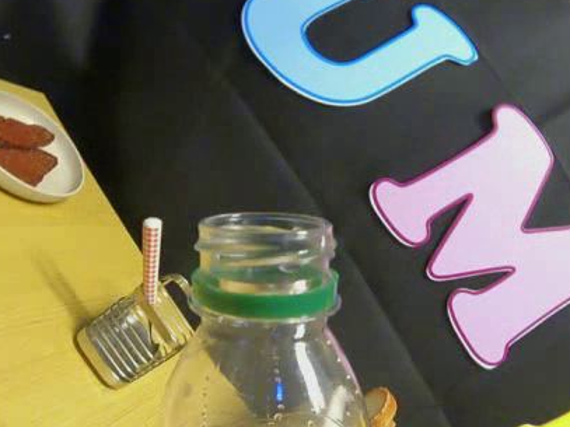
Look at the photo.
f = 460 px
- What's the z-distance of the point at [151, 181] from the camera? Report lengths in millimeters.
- 700 millimeters
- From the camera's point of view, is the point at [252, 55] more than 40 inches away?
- no
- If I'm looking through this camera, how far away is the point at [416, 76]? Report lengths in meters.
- 0.647 meters
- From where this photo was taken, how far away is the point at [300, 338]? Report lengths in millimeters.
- 92 millimeters
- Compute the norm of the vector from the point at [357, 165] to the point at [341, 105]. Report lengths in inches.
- 4.2 inches
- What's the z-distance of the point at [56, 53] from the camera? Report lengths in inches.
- 29.1 inches
